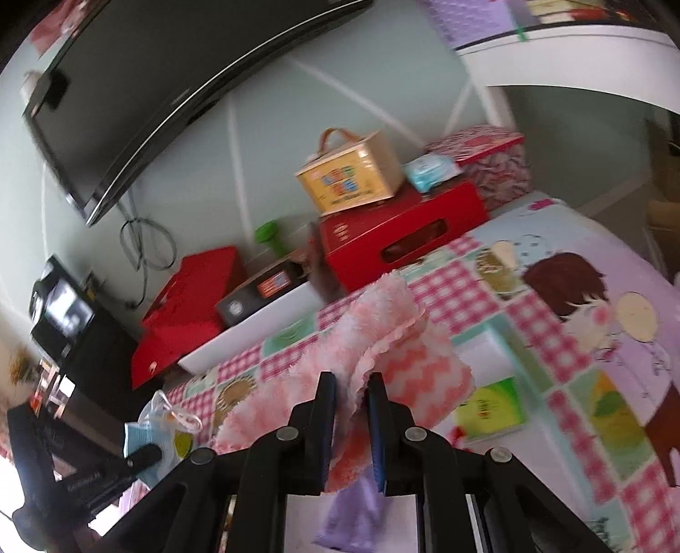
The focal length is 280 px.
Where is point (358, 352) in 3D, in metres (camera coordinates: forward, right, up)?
(0.119, 0.008, -0.033)

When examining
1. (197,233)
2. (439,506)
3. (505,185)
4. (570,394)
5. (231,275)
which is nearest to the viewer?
(439,506)

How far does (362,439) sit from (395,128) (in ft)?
2.41

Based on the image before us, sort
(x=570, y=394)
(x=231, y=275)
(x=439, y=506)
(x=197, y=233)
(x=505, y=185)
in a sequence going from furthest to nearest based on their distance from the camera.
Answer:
(x=197, y=233) → (x=231, y=275) → (x=505, y=185) → (x=570, y=394) → (x=439, y=506)

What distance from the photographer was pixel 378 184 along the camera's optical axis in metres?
0.56

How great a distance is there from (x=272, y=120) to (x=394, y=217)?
414 mm

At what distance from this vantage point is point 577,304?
229mm

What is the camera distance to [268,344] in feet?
1.59

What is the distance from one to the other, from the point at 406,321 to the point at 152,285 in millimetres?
962

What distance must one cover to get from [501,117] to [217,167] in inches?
29.68

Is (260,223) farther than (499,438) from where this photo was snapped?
Yes

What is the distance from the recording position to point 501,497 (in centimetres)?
4.2

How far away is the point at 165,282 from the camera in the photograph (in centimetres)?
81.4

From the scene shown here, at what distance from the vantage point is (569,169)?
0.68m

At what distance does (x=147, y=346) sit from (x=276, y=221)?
0.56 metres

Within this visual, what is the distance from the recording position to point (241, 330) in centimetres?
54.8

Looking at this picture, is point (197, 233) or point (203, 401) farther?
point (197, 233)

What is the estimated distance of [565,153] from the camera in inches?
25.85

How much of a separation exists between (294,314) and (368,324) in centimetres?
42.2

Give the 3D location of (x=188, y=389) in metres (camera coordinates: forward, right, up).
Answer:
(0.522, -0.343, -0.242)

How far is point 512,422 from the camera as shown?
17.5 centimetres

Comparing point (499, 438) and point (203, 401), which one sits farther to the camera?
point (203, 401)

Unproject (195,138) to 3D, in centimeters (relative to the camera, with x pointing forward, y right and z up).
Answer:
(61.8, -38.8, 38.3)
